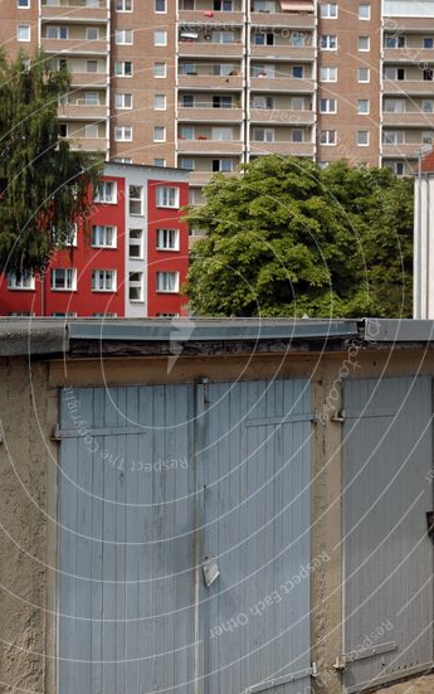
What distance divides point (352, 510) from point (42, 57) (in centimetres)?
4307

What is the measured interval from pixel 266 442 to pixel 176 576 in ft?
4.98

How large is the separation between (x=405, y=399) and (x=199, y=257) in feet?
141

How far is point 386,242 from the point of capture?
6417 centimetres

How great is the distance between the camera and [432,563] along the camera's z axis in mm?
13012

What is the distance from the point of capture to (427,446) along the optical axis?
12861 mm

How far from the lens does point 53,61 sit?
64.3 m

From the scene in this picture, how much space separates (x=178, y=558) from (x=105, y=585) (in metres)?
0.84

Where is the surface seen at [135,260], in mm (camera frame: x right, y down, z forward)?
(-4250, -4510, 66756)

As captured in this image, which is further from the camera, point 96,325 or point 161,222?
point 161,222

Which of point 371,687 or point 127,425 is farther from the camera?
point 371,687

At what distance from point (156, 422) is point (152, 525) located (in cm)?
79

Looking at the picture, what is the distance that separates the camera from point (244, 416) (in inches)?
417

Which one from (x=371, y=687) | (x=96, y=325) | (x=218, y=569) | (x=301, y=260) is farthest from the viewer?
(x=301, y=260)

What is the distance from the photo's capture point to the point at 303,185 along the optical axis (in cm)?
5703

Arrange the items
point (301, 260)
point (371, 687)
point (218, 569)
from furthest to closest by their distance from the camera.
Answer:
point (301, 260)
point (371, 687)
point (218, 569)

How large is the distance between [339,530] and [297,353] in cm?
178

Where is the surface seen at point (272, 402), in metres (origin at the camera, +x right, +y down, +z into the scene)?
(0.47, 0.47, 10.91)

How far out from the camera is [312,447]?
37.5ft

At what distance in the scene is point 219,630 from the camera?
10298mm

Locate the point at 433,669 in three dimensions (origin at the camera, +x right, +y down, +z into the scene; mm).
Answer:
(2206, 3285, 13109)

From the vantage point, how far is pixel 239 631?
1051 centimetres

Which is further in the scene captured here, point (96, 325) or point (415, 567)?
point (415, 567)
